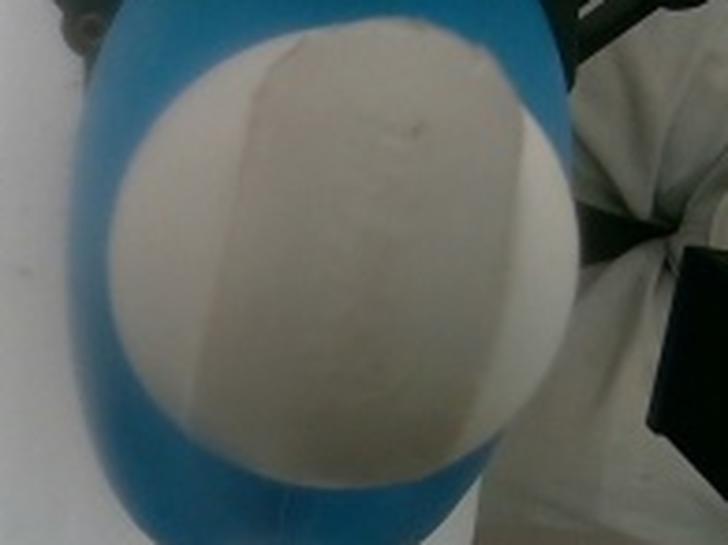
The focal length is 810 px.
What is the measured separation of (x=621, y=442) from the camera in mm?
495

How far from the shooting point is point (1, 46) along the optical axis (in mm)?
317

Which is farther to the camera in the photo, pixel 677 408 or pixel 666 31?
pixel 666 31

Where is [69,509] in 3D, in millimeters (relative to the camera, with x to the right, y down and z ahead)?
(-132, 107, 349)

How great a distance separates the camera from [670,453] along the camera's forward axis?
49.6 centimetres

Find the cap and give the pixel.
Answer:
(341, 263)

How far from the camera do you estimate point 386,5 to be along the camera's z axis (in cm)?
5.7

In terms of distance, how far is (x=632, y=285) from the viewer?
1.747 feet

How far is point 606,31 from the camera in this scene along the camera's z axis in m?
0.112

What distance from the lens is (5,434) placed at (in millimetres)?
341

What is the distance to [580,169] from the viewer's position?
0.549 meters

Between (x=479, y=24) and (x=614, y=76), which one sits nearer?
(x=479, y=24)

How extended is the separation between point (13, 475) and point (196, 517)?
0.293m

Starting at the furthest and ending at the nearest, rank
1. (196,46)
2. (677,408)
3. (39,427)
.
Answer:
(39,427)
(677,408)
(196,46)

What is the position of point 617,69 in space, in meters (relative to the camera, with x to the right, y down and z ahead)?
(0.139, -0.116, 0.491)

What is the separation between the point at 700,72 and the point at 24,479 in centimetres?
41.1

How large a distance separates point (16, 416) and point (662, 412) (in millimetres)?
295

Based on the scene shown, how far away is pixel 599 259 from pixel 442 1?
1.796 feet
